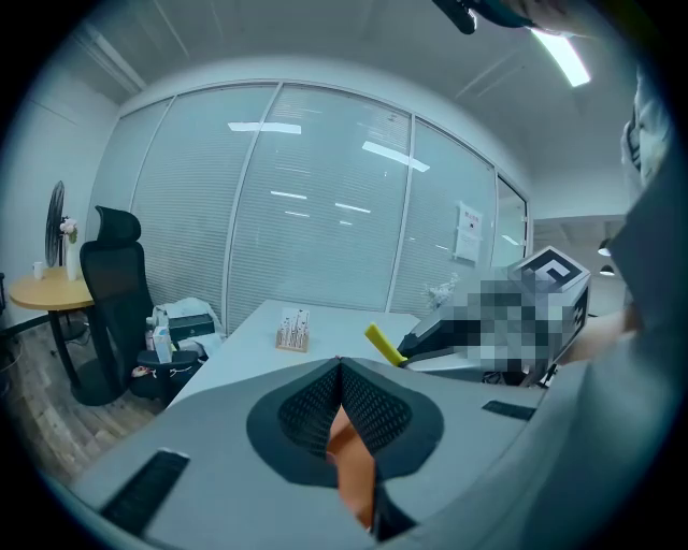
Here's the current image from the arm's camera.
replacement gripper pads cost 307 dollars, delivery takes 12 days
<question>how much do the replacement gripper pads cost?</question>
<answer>307 dollars</answer>
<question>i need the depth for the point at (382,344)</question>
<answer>13.1 centimeters</answer>
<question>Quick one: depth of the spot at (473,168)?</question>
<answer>115.0 centimeters</answer>
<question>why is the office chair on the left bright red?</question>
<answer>it isn't red, the chair is black.</answer>
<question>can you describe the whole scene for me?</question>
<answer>a wide fisheye camera looks over a white table in an office with glass partition walls and bright ceiling lights. a black mesh chair with things piled on its seat is on the left, near a round wooden table with a vase on it. gripper jaws fill the bottom of the view, and a second device with a black and white marker and a yellow piece at its front is on the right, partly pixelated.</answer>
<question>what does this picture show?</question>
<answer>it's a fisheye view of an office with a white table, a black chair and glass walls, with gripper jaws at the bottom and another device with a black and white marker on the right.</answer>
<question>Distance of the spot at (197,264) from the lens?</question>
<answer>86.3 centimeters</answer>
